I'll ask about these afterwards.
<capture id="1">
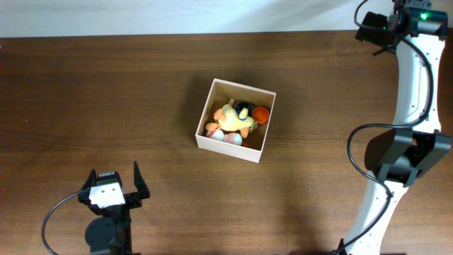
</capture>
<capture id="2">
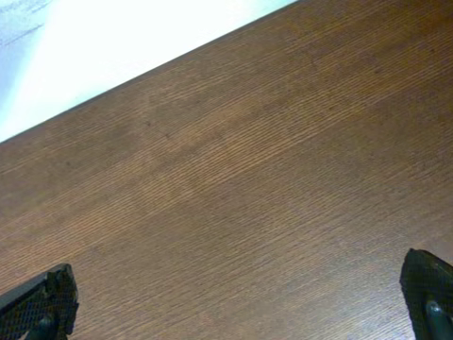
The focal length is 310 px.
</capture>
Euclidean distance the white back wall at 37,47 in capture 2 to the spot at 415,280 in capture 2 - 31.8 centimeters
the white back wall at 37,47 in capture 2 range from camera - 26.7 centimeters
